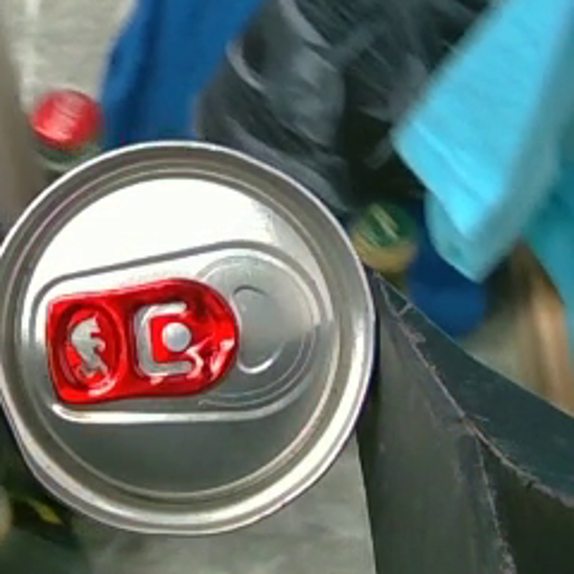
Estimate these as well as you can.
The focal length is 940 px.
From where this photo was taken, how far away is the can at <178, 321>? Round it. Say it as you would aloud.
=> Twelve centimetres
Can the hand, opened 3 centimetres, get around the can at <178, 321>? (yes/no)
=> No
